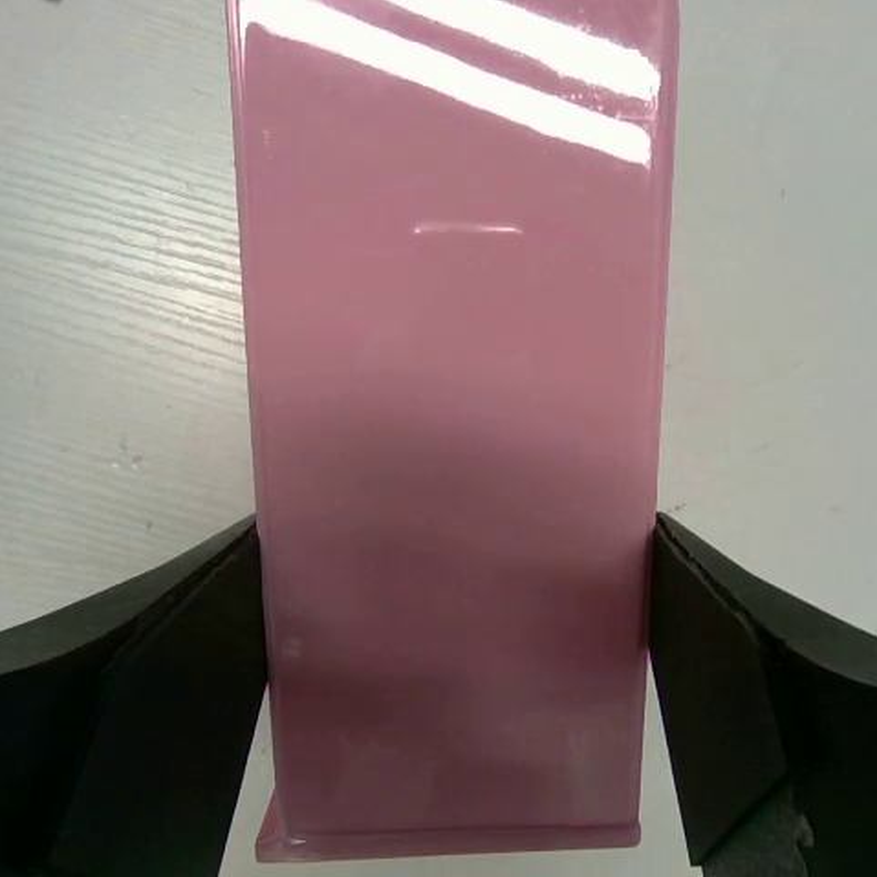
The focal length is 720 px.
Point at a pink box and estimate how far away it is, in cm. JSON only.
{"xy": [453, 162], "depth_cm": 11.2}
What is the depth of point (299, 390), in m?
0.118
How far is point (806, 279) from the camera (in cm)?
30.3
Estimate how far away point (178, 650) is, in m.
0.096
